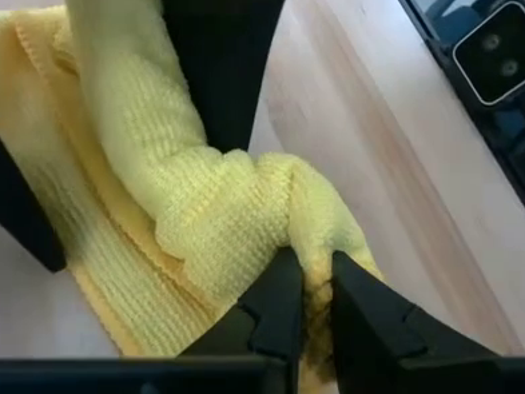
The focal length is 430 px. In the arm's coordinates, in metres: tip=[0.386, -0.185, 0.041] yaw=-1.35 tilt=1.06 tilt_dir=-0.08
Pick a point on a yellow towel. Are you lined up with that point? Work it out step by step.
Yellow towel: at (229, 217)
Where the gripper would land if lowered vertically: (312, 268)
Offset right in the picture ≈ -0.025 m
Offset up in the picture ≈ 0.007 m
Picture right, in the arm's axes = (cos(yaw), sin(yaw)) = (cos(-1.35), sin(-1.35)) = (0.219, -0.976)
Picture up, in the arm's axes = (-sin(yaw), cos(yaw)) = (0.976, 0.219)
Move = offset right * picture right + offset up * picture up = -0.025 * (0.219, -0.976) + 0.007 * (0.976, 0.219) = (0.001, 0.026) m
Target = tip + move = (0.386, -0.185) + (0.001, 0.026) = (0.387, -0.159) m
Distance to move = sqrt(0.001^2 + 0.026^2) = 0.026 m
Lined up (within 0.02 m)? 0.026 >= 0.02, so no
